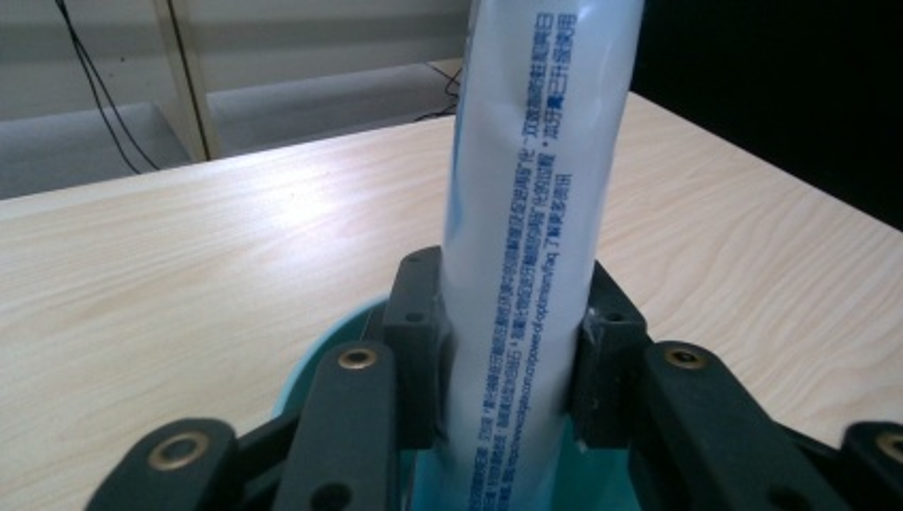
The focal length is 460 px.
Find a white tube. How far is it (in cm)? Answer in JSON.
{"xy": [550, 47], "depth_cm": 6.4}
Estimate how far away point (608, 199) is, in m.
0.360
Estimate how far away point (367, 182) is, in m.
0.331
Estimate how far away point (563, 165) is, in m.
0.069
